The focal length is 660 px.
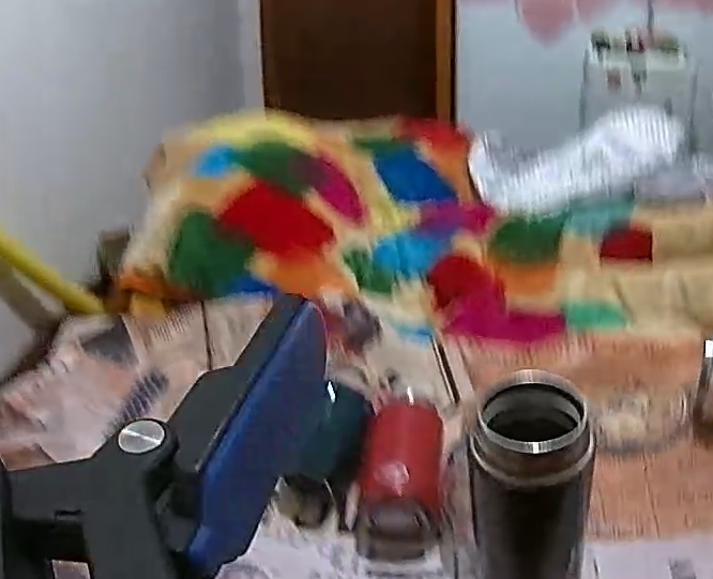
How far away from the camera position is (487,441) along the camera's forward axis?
0.292m

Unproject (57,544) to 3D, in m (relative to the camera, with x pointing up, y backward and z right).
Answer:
(-0.040, -0.087, -0.047)

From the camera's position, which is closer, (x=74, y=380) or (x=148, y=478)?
(x=148, y=478)

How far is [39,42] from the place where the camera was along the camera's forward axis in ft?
4.944

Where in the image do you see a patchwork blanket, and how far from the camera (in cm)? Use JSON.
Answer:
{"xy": [433, 234], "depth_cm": 105.4}

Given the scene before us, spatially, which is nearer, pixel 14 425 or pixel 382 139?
pixel 14 425

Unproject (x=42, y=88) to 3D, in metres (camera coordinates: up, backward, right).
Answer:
(0.460, -1.557, -0.864)

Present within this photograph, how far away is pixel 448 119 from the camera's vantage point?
2.305 metres

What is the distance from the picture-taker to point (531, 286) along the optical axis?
0.923 metres

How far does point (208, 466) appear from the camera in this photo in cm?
9.3

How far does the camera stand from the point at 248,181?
1017 mm

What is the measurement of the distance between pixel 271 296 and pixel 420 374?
0.227m

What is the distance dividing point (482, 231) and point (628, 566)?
689 mm

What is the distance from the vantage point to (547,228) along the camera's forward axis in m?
1.007

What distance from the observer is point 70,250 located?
5.774 ft

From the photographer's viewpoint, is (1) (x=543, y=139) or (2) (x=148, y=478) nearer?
(2) (x=148, y=478)

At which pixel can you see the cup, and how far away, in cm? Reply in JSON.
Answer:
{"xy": [531, 513], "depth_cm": 29.8}

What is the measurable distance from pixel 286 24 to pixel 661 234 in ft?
7.917

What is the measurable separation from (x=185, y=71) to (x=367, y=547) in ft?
7.518
